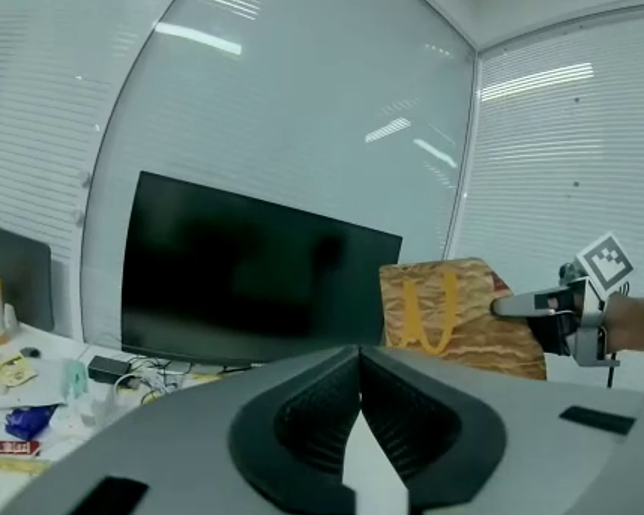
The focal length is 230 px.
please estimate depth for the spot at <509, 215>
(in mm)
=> About 660 mm
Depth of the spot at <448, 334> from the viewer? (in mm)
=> About 291 mm
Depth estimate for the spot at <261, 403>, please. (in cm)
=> About 6.2 cm
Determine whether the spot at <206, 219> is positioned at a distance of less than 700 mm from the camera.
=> Yes
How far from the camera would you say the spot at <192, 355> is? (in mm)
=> About 427 mm
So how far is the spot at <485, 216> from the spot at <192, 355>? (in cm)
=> About 104.1 cm
